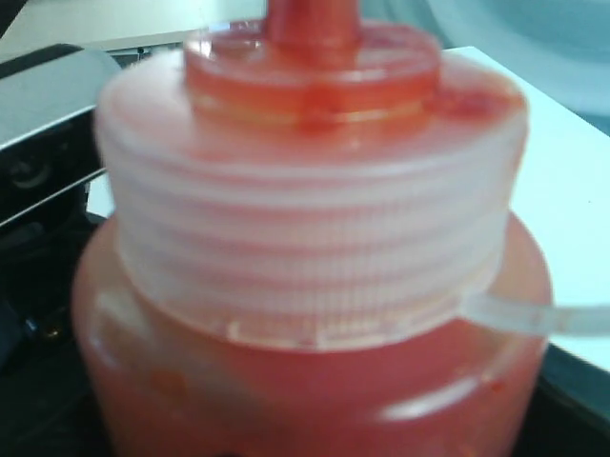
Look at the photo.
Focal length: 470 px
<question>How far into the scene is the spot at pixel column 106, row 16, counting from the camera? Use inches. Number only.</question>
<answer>49.1</answer>
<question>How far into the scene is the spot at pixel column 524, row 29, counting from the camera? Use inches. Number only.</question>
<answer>52.0</answer>
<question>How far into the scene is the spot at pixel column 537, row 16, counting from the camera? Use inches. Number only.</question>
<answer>49.9</answer>
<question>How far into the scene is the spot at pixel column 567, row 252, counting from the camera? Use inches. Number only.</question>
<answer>19.7</answer>
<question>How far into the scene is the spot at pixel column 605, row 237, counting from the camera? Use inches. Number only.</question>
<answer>20.4</answer>
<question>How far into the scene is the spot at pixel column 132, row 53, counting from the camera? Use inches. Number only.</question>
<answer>43.2</answer>
